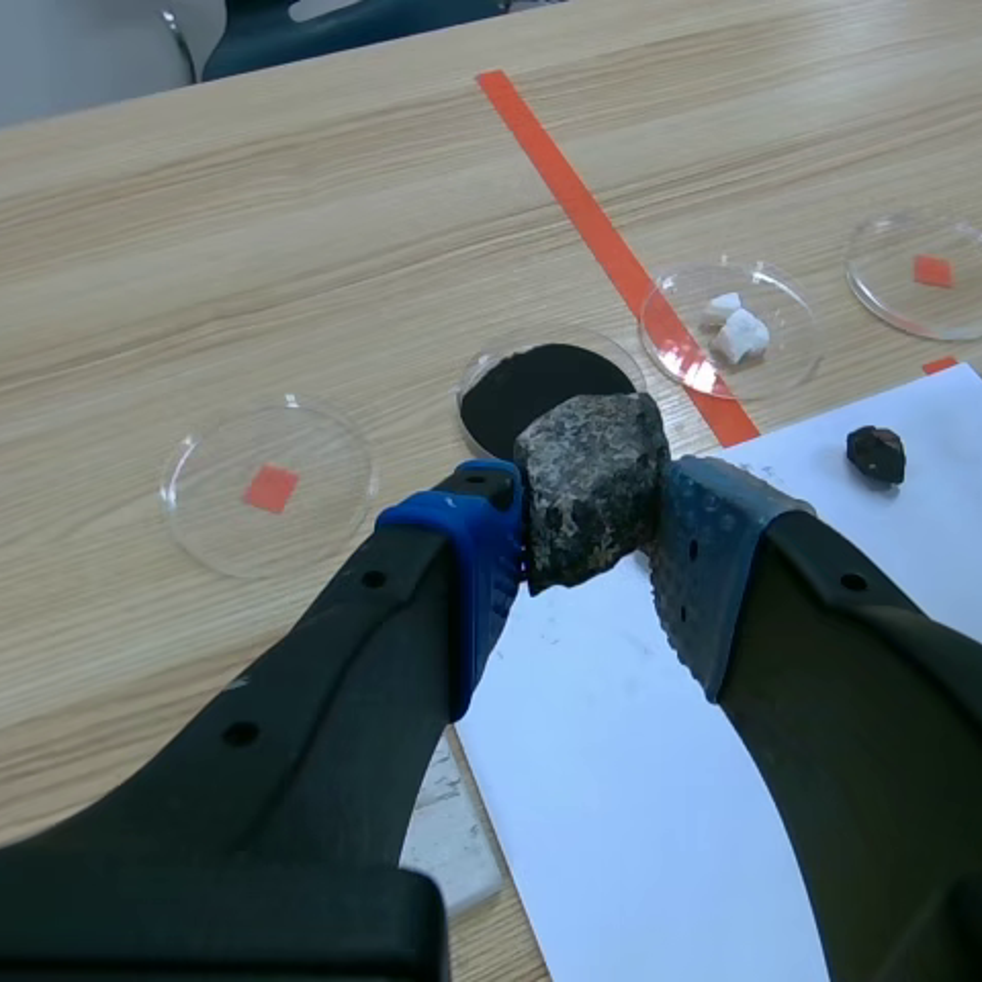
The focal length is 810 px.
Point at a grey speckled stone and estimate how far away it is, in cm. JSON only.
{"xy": [592, 459], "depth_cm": 14.0}
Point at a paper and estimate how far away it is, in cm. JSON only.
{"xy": [639, 827], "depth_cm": 28.3}
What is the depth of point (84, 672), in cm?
31.2
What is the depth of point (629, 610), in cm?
32.8
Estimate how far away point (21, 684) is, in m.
0.31
